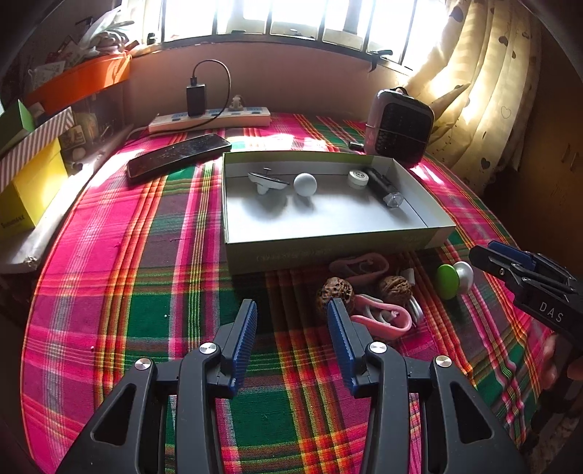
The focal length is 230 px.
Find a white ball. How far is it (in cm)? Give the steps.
Location: (304, 183)
Opposite edges: (293, 184), (317, 184)
Size in the image = 317 - 293 = 24 px
True size ≈ 2.6 cm
Distance from the camera = focal length * true size / size in the image = 230 * 2.6 / 24 = 24.9 cm
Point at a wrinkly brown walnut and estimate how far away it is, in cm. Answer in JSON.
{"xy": [395, 288], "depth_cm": 15.4}
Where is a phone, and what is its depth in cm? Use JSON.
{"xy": [171, 158], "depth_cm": 26.6}
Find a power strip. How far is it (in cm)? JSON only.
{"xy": [251, 116], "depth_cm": 38.6}
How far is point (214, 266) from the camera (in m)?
0.176
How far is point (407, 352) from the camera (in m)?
0.143
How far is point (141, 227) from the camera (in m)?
0.192
